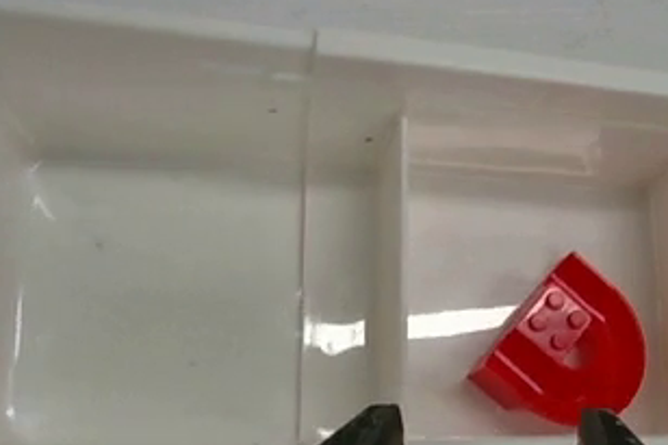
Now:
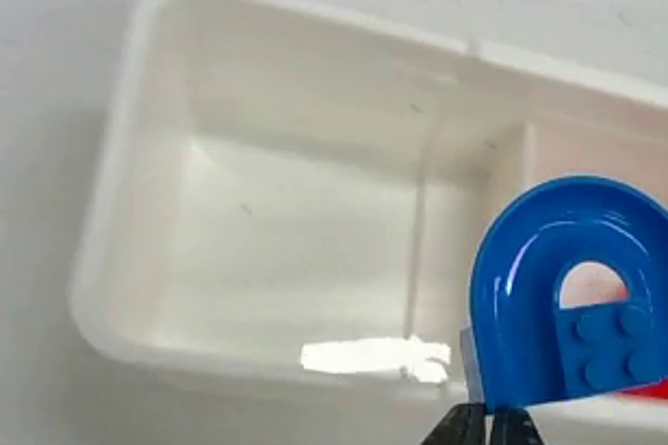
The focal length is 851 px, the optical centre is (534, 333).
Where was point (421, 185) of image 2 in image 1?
[302, 191]
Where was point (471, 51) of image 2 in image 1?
[313, 44]
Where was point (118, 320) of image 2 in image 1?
out of view
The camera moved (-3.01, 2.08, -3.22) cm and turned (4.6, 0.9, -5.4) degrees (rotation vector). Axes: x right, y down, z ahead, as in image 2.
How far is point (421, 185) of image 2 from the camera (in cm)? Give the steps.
Same point in image 1: (302, 191)
Lens distortion: small
With the camera's turn undone = (302, 191) rotated by (-4.6, -0.9, 5.4) degrees = (301, 238)
Parallax in x = 301 - 421 = -120 px
Pixels from centre = 301 - 534 = -233 px
Depth = (focal length * move right - pixels from centre * move ahead) / parallax = (851 * (-3.01) - (-233) * (-3.22)) / (-120) = (-2561.51 - 750.26) / (-120) = -3311.77 / (-120) = 27.6 cm
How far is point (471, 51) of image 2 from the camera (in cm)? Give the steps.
Same point in image 1: (313, 44)
Lens distortion: small
With the camera's turn undone = (313, 44) rotated by (-4.6, -0.9, 5.4) degrees = (329, 98)
Parallax in x = 329 - 471 = -142 px
Pixels from centre = 329 - 534 = -205 px
Depth = (focal length * move right - pixels from centre * move ahead) / parallax = (851 * (-3.01) - (-205) * (-3.22)) / (-142) = (-2561.51 - 660.1) / (-142) = -3221.61 / (-142) = 22.7 cm
